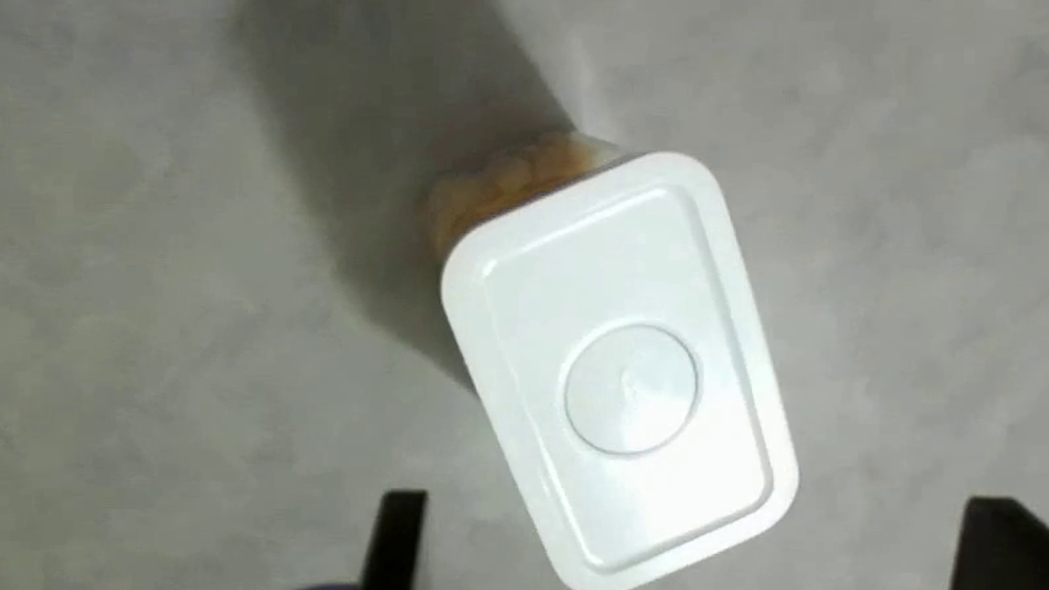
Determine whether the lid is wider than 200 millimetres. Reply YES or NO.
NO.
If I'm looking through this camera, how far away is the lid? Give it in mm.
Roughly 347 millimetres.
